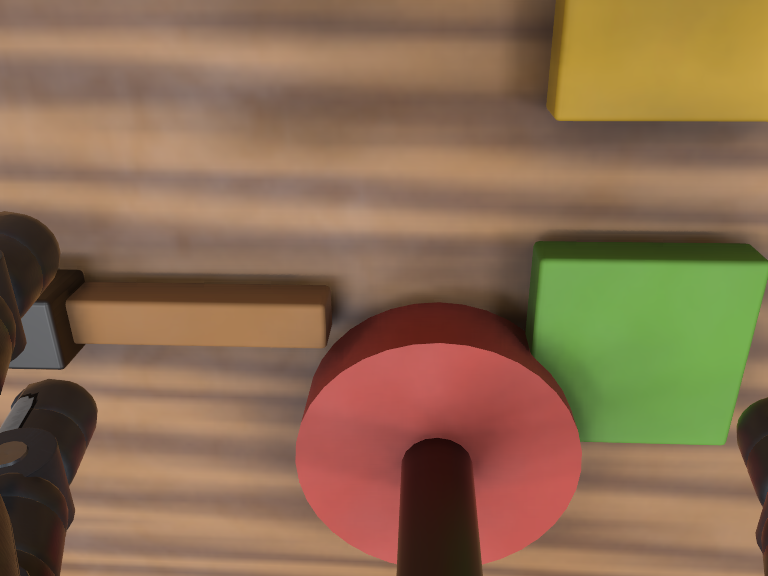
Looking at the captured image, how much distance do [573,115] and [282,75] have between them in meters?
0.093

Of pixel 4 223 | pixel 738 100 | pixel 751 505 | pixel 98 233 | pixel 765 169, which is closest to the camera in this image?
pixel 4 223

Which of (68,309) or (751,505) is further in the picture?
(751,505)

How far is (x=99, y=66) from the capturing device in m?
0.226

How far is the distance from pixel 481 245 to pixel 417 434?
7.1 cm

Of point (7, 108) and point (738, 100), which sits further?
point (7, 108)

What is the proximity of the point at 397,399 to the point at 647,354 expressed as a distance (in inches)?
3.49

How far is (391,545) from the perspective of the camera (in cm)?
27.1

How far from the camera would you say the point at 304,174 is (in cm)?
23.9

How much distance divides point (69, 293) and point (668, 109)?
20.9 centimetres

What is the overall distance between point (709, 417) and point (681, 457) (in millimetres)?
38

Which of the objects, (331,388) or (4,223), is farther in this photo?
(331,388)

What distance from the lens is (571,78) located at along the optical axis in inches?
7.99

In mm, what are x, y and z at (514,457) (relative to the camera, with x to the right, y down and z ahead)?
(47, 61, 249)

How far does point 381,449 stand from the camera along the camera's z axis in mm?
251

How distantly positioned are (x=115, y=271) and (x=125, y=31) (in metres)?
0.086

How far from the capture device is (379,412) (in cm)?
24.4

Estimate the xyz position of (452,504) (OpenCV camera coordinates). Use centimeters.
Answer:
(2.2, 6.8, 21.8)

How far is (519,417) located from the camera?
0.241 meters

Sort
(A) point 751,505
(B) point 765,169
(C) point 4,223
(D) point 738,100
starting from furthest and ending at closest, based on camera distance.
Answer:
(A) point 751,505 → (B) point 765,169 → (D) point 738,100 → (C) point 4,223

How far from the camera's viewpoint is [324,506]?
264 mm

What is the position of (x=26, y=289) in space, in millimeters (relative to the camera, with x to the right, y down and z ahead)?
(-60, 0, 116)

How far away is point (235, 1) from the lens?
0.707 feet
